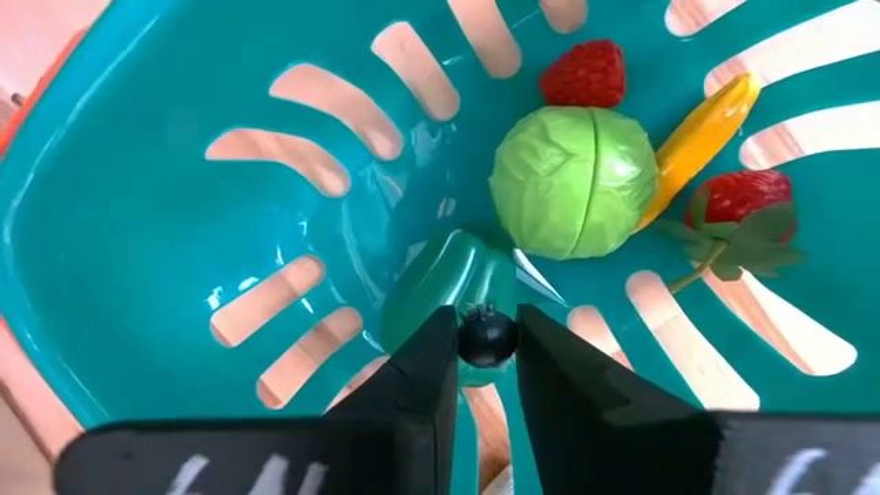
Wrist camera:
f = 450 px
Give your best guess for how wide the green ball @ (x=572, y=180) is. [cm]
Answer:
5.0 cm
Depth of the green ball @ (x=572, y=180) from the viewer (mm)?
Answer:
127 mm
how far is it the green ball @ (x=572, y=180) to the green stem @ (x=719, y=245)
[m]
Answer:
0.058 m
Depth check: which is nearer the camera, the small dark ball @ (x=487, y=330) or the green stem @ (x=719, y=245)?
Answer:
The small dark ball
